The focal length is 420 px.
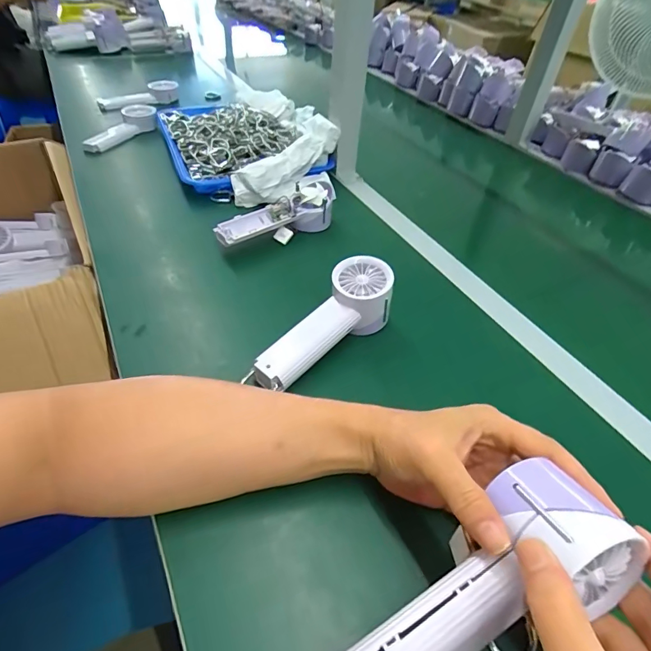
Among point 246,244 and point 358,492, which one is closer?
point 358,492

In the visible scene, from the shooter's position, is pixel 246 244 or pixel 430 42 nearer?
pixel 246 244

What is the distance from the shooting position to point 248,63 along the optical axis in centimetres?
202.3

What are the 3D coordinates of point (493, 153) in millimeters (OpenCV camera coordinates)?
(395, -404, 991)

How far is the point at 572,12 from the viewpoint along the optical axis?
742 millimetres

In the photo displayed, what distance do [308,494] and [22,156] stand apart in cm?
82.9

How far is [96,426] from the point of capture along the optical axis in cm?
28.5

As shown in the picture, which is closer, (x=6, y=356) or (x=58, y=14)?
(x=6, y=356)

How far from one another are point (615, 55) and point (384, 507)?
4.430 ft

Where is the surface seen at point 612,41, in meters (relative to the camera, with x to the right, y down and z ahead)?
(0.733, -0.724, 1.077)

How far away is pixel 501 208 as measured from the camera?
1010mm

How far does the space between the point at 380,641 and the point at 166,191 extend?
633 millimetres

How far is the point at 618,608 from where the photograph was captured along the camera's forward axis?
23.0 centimetres

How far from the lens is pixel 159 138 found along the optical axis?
0.81 m

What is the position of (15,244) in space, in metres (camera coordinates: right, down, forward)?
(-0.584, -0.152, 0.796)

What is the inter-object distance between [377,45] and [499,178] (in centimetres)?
60.3

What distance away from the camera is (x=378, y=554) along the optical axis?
1.014 ft

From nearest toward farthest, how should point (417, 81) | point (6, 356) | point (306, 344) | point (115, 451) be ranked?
1. point (115, 451)
2. point (306, 344)
3. point (6, 356)
4. point (417, 81)

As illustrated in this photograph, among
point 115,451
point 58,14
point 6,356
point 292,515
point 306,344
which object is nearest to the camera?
point 115,451

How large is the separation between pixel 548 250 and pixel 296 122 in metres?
0.65

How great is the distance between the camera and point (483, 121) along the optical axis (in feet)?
3.19

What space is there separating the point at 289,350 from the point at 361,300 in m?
0.09

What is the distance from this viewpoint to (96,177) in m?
0.71
